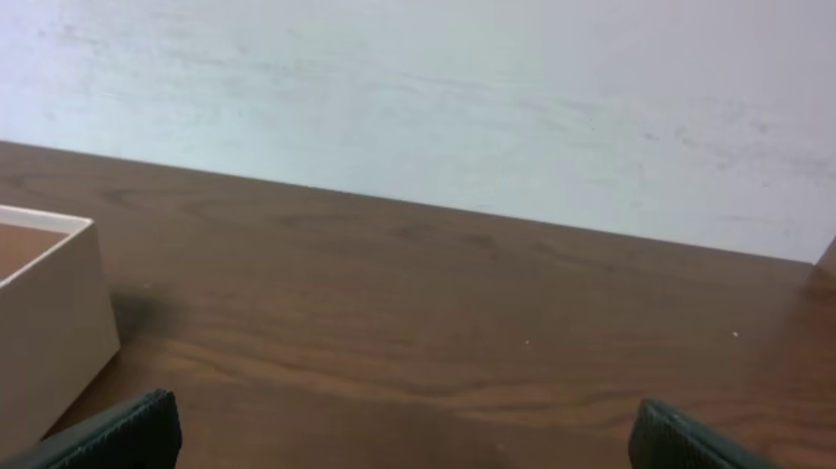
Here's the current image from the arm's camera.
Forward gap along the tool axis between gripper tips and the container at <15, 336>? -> 12.0 cm
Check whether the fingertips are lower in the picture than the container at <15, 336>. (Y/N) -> Y
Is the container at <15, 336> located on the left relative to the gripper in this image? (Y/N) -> Y
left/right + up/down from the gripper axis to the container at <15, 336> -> 18.7 cm left, then 5.8 cm down
